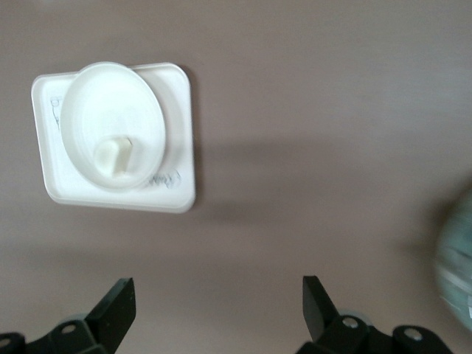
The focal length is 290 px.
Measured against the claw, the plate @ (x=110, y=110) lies left.
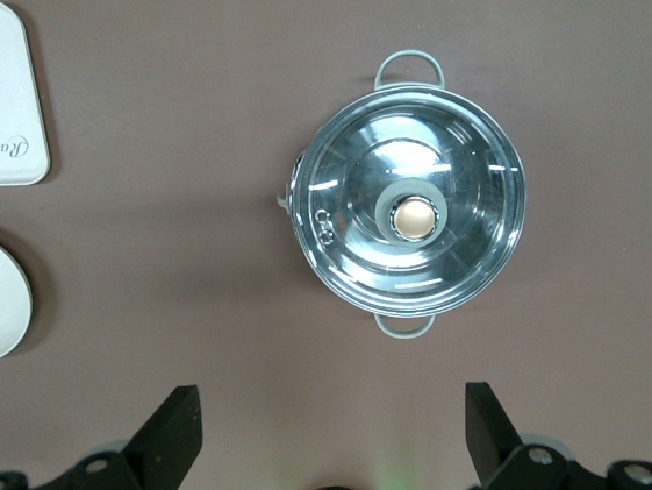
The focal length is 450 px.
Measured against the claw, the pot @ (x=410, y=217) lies right.
